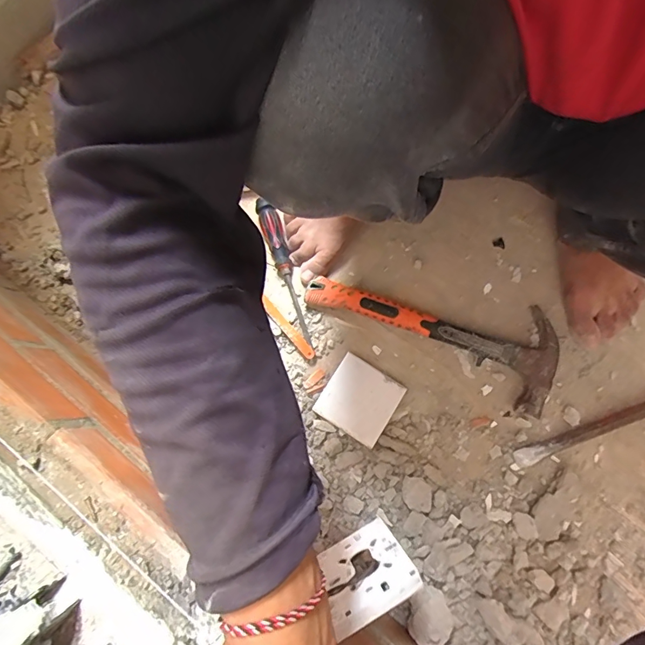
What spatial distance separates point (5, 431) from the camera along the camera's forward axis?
332mm

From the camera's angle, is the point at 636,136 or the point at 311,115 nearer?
the point at 311,115

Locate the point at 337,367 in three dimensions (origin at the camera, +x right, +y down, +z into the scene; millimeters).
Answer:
(19, 56, 524)

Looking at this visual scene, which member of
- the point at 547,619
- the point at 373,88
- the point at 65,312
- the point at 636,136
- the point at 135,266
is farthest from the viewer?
the point at 65,312

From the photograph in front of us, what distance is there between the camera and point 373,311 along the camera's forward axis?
1.674 feet

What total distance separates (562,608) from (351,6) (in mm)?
590

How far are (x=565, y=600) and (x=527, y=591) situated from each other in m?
0.04

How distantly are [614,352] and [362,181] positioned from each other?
0.49m

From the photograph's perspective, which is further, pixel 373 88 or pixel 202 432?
pixel 202 432

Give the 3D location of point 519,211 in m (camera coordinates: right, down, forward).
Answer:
(0.260, -0.147, 0.545)

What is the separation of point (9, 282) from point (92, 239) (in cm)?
48.6

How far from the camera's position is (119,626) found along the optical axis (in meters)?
0.28

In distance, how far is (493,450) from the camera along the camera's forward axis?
50.3 centimetres

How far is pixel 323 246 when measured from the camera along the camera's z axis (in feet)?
1.75

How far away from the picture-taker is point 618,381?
507mm

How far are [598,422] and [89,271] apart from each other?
1.791 feet

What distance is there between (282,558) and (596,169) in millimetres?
362

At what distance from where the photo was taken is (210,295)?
0.650 feet

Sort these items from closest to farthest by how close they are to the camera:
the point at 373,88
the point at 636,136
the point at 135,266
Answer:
the point at 373,88 → the point at 135,266 → the point at 636,136

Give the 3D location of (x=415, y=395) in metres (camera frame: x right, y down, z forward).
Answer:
(0.116, 0.091, 0.517)

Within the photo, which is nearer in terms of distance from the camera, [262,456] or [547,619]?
[262,456]

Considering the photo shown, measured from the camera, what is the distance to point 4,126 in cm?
58.0

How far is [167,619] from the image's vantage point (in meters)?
0.30
